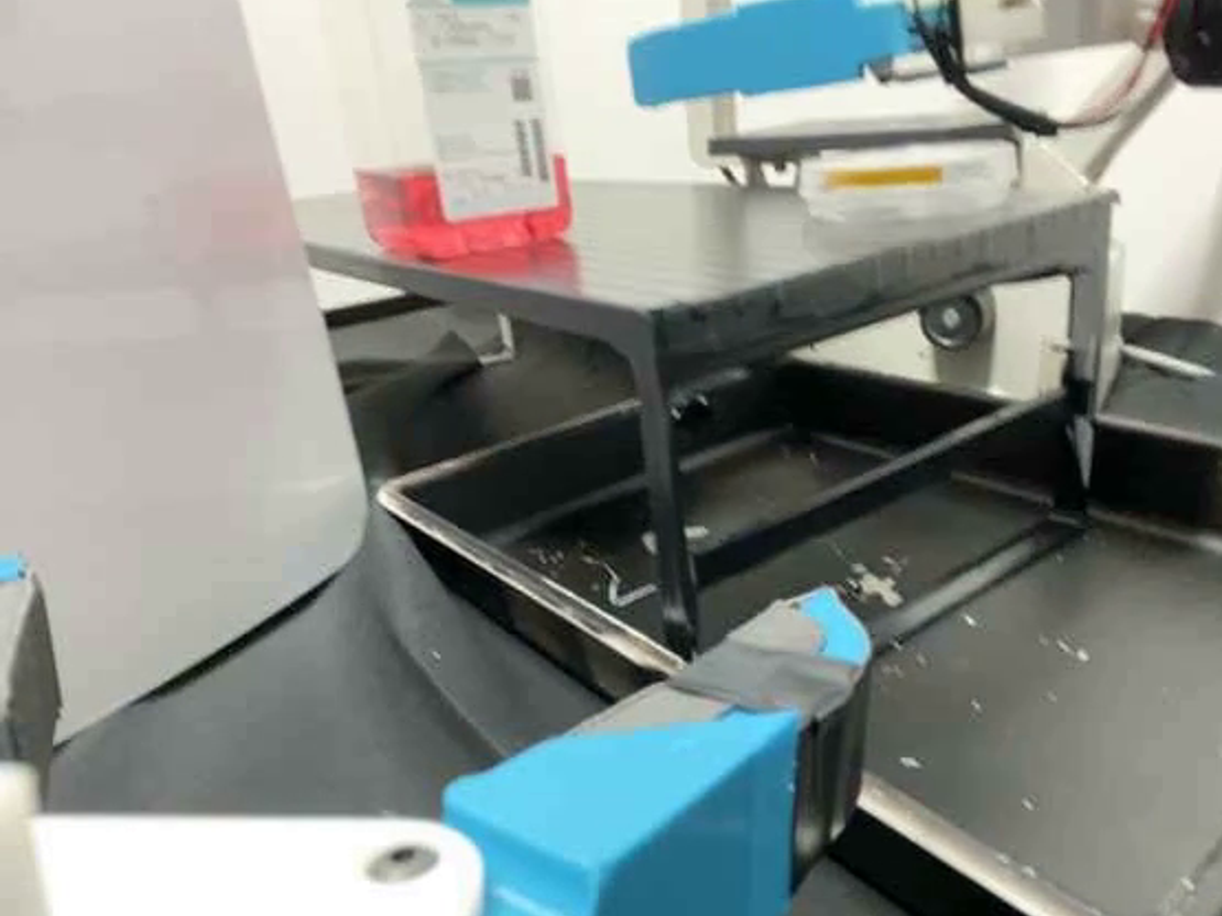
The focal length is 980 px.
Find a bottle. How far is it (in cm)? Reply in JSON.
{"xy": [437, 69], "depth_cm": 37.2}
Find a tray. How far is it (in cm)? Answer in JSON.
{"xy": [1124, 699], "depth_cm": 34.6}
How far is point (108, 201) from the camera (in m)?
0.360
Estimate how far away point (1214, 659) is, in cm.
36.3
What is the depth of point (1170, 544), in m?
0.441
